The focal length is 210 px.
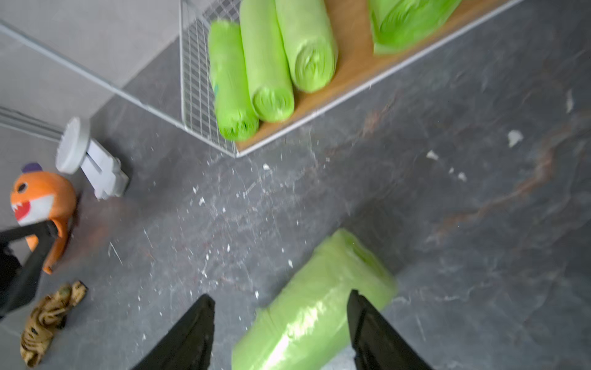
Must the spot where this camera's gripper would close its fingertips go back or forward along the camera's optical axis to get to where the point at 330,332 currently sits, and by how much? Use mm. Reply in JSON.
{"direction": "forward", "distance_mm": 37}

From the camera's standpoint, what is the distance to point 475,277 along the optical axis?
0.456ft

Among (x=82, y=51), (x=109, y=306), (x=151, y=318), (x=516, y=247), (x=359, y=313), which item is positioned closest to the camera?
(x=359, y=313)

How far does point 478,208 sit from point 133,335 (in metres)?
0.439

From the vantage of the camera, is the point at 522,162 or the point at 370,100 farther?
the point at 370,100

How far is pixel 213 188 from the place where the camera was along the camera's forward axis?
28.2cm

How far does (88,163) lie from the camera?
0.459 metres

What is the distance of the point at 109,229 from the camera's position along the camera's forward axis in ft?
1.341

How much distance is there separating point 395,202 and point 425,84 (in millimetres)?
98

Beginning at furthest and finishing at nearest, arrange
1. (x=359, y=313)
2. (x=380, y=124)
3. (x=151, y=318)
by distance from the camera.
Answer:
(x=151, y=318) > (x=380, y=124) > (x=359, y=313)

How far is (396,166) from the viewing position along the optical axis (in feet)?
0.578

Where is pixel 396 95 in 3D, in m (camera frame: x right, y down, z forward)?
(0.102, -0.076, 0.187)

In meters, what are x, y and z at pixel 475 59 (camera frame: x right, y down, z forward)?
(0.150, -0.092, 0.163)

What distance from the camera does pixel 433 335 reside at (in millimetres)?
144

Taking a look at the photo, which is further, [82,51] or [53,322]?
[82,51]

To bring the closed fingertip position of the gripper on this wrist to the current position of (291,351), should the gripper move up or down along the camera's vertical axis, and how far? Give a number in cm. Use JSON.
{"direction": "down", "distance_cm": 5.2}

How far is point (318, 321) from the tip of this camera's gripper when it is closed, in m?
0.058

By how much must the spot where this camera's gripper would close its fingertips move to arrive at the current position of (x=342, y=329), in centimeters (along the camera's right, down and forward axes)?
(3.6, 3.5, 3.7)

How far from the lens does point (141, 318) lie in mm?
304

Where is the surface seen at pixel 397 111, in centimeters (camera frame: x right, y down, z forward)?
(10.1, -6.1, 18.4)

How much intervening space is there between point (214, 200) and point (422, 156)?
9.31 inches

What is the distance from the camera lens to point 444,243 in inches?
5.92

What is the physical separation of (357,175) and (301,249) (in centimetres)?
8.5

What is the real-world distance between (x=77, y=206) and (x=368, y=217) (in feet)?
2.218

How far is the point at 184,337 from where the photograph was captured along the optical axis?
0.069m

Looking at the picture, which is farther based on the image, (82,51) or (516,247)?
(82,51)

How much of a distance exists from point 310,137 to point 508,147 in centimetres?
15.2
